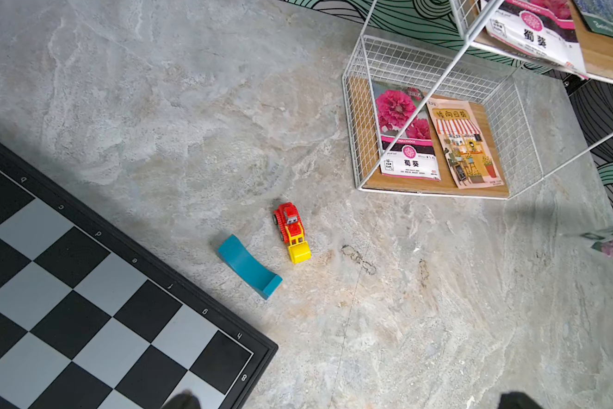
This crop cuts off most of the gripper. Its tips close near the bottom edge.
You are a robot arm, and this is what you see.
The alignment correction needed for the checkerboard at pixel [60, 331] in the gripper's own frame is 24.5 cm to the left and 10.1 cm down.
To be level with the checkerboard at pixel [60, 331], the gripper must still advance 13.8 cm.
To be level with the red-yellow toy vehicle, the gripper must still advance 28.8 cm.
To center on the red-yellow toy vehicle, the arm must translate left.
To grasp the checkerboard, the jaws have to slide left.
